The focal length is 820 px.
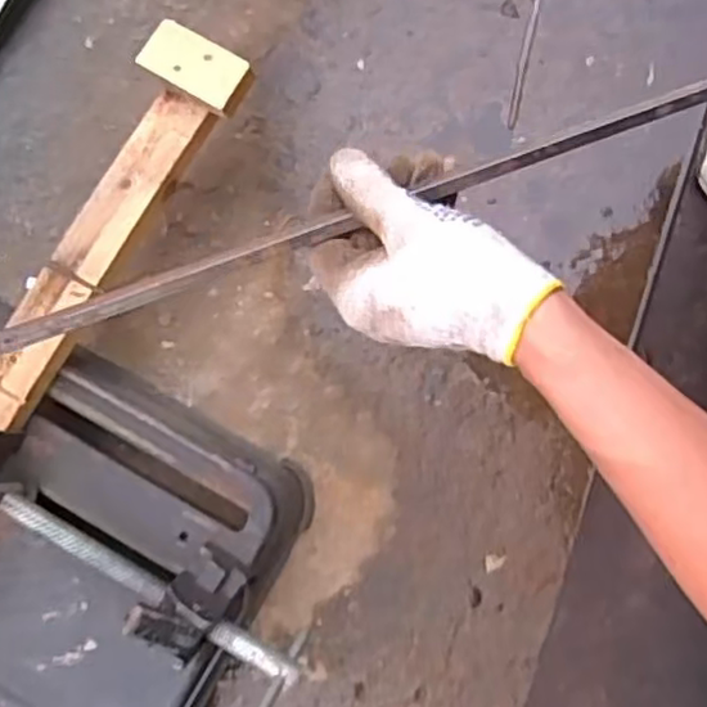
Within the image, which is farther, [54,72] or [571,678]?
[54,72]

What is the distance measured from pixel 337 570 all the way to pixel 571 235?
1.092ft

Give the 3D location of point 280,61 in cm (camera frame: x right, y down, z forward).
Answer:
(-6.6, -26.8, 72.8)

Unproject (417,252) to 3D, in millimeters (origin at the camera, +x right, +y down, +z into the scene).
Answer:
(33, -53, 415)

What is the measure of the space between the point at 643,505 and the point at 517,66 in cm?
44.9

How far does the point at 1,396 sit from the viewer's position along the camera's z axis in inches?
24.17

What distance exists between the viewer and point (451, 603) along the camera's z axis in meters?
0.666

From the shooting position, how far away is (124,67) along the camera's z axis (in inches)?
28.92

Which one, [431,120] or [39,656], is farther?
[431,120]

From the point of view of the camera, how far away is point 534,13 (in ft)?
2.295

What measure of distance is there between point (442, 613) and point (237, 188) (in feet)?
1.282

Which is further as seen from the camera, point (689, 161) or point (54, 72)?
point (54, 72)

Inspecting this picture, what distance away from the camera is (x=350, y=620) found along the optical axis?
0.676 meters

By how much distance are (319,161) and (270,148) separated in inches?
1.75

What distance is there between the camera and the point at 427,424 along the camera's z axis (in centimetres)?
68.2

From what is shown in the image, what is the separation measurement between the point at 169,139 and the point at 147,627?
33.7 cm

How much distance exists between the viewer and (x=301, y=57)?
0.728 meters

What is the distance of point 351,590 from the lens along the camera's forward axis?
2.225 feet

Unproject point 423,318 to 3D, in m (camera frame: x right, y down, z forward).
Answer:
(0.036, -0.019, 0.414)

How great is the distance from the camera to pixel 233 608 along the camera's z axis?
1.936ft

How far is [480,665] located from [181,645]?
244 millimetres
